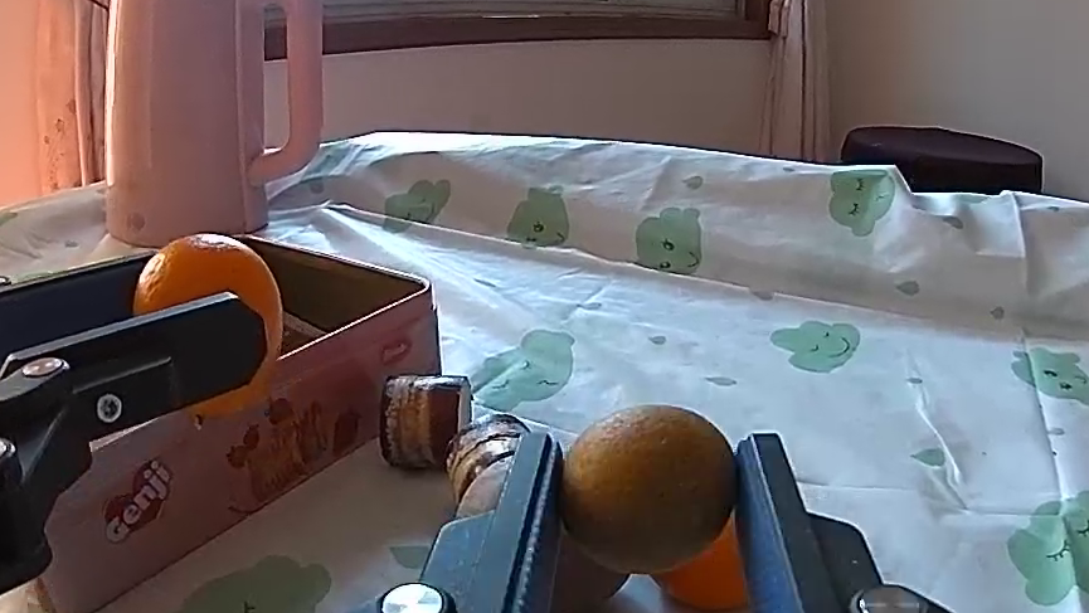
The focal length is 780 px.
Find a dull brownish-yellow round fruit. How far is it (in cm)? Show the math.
Pixel: (648, 482)
Endpoints: (562, 490), (734, 490)
Span in the image = 734 - 562 = 172 px
Real span ≈ 2.5 cm
Depth = focal length · real span / span in the image = 780 · 2.5 / 172 = 11.3 cm
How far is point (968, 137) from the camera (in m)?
2.181
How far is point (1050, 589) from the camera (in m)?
0.198
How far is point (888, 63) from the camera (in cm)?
248.0
